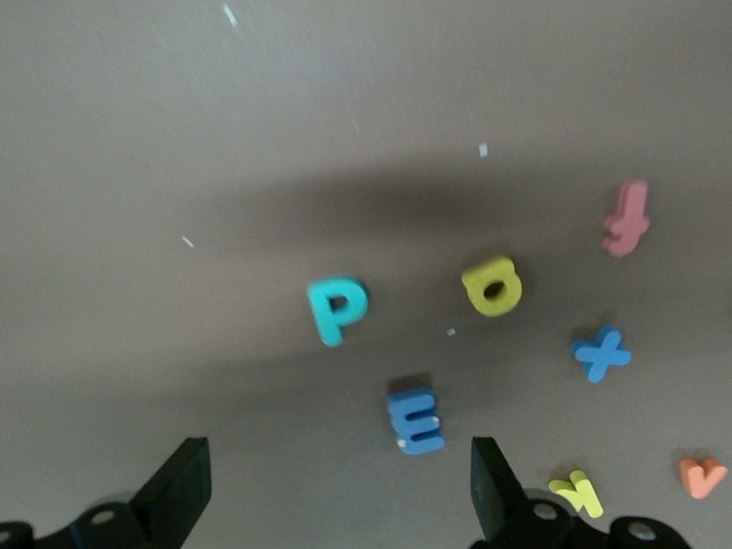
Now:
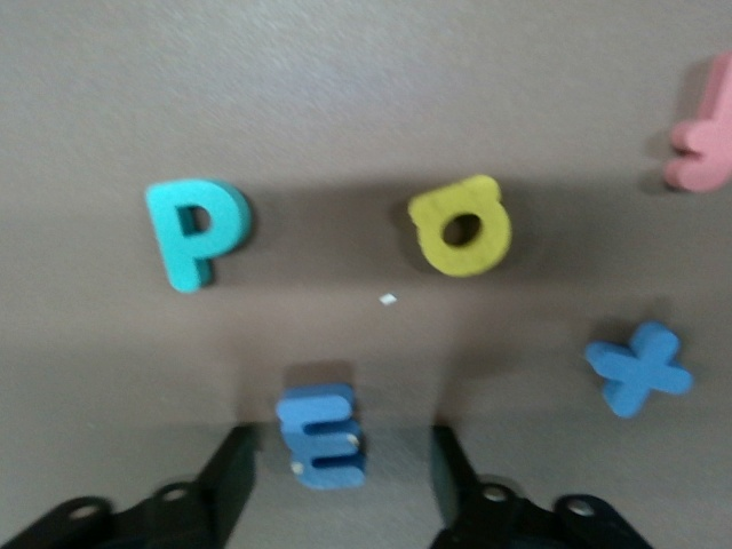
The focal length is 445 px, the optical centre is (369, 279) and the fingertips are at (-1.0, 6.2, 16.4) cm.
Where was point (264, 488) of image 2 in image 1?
[380, 459]
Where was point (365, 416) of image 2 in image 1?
[441, 403]
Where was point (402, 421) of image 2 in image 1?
[463, 403]
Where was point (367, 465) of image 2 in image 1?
[443, 434]
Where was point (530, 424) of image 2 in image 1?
[541, 395]
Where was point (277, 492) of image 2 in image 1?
[388, 461]
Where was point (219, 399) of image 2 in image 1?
[350, 406]
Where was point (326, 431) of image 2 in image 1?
[419, 417]
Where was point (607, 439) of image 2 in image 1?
[587, 397]
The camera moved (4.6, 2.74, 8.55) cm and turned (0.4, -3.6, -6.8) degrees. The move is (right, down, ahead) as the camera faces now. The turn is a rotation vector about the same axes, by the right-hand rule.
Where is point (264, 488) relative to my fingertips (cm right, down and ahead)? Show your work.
Match in image 1: (380, 459)
Lens distortion: small
Without the rotation = (380, 459) rotated by (-0.4, 3.6, 6.8) degrees = (386, 465)
Disparity in x = 386 - 264 = 122 px
Pixels from centre = 386 - 369 = 17 px
Depth = (focal length · move right - pixels from centre · move ahead) / disparity = (445 · 4.6 - 17 · 8.55) / 122 = (2047 - 145.35) / 122 = 1901.65 / 122 = 15.6 cm
Right of the camera = (x - centre x) · depth / focal length = (264 - 369) · 15.6 / 445 = -3.7 cm
Down from the camera = (y - centre y) · depth / focal length = (488 - 279) · 15.6 / 445 = 7.3 cm
From the fingertips = (right, down, depth) - fingertips = (-3.7, 7.3, 15.6) - (-1.0, 6.2, 16.4) = (-2.7, 1.1, -0.8) cm
Between the fingers? maybe
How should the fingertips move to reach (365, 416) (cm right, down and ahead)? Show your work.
Match in image 1: (441, 403)
Lens distortion: small
Without the rotation = (441, 403) rotated by (-0.4, 3.6, 6.8) degrees = (454, 417)
Disparity in x = 454 - 365 = 89 px
Pixels from centre = 454 - 369 = 85 px
Depth = (focal length · move right - pixels from centre · move ahead) / disparity = (445 · 4.6 - 85 · 8.55) / 89 = (2047 - 726.75) / 89 = 1320.25 / 89 = 14.8 cm
Right of the camera = (x - centre x) · depth / focal length = (365 - 369) · 14.8 / 445 = -0.1 cm
Down from the camera = (y - centre y) · depth / focal length = (416 - 279) · 14.8 / 445 = 4.6 cm
From the fingertips = (right, down, depth) - fingertips = (-0.1, 4.6, 14.8) - (-1.0, 6.2, 16.4) = (0.9, -1.6, -1.6) cm
Between the fingers? maybe
